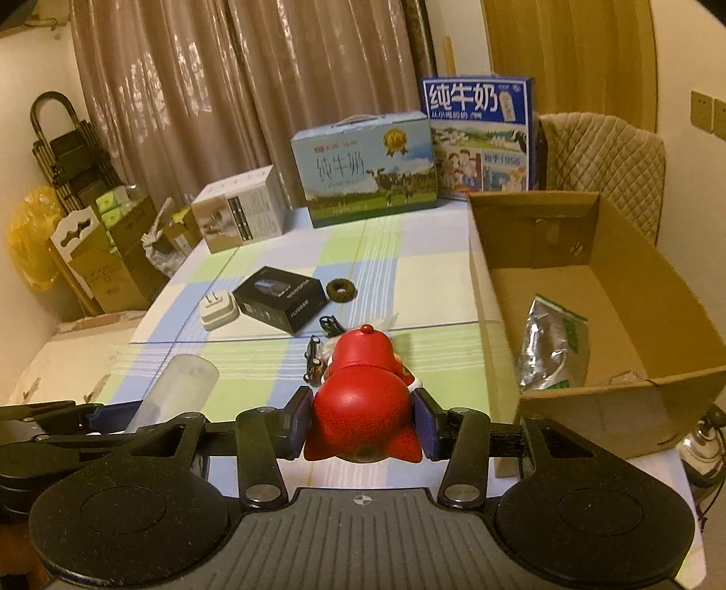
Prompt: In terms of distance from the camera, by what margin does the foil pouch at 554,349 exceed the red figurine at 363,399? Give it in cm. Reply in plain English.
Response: 19.0 cm.

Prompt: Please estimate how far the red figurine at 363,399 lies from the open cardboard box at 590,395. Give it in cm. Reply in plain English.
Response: Roughly 15.4 cm in a straight line.

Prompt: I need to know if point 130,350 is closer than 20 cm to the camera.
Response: No

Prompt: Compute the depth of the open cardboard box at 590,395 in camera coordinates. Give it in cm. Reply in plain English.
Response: Roughly 17.5 cm.

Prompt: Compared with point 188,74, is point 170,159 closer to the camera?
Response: No

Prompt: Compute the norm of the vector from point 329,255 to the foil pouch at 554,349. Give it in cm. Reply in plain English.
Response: Estimated: 43.1 cm.

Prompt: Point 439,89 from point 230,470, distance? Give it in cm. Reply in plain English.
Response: Roughly 72.2 cm in a straight line.

